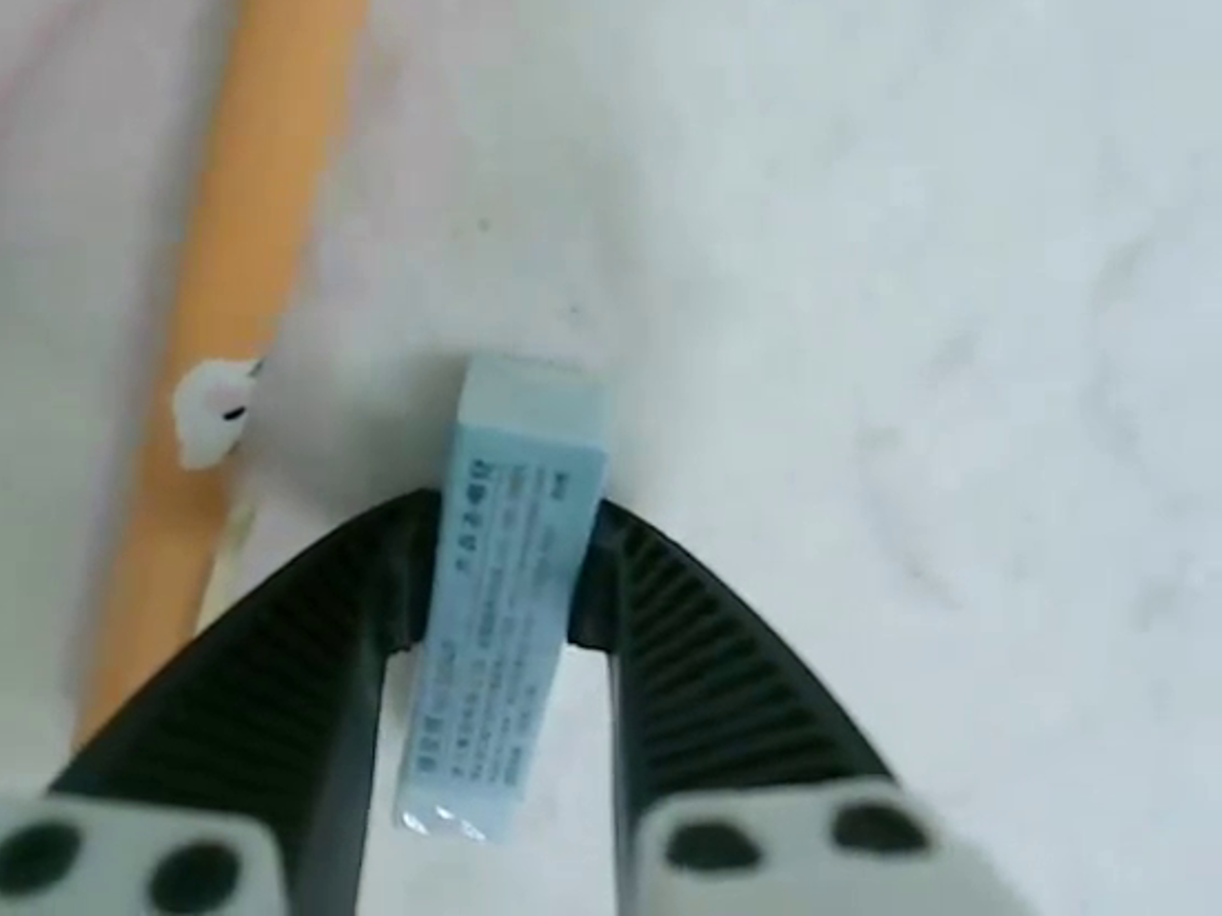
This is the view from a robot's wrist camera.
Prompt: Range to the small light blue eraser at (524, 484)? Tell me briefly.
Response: Maybe 11.9 cm.

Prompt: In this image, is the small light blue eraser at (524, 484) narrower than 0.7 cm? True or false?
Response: False.

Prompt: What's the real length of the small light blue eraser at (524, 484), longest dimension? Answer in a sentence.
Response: I'd say 7.0 cm.

